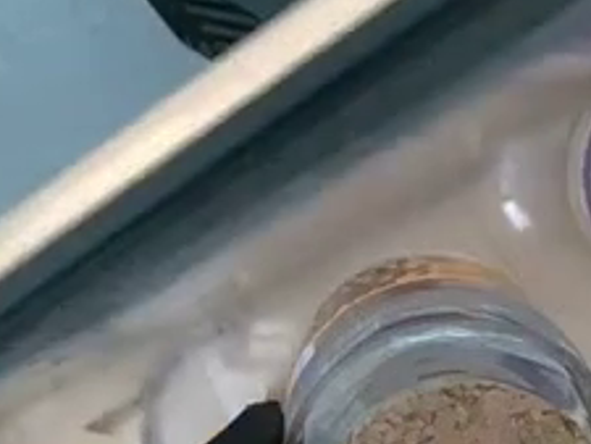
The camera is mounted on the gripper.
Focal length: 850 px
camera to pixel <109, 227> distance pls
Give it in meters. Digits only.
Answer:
0.179
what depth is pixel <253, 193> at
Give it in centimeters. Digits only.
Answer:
17.8
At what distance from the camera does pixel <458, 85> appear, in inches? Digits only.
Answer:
6.9
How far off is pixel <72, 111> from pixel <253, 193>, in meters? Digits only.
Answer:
0.809
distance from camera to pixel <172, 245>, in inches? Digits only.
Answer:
7.2
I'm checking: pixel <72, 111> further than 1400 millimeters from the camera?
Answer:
No.
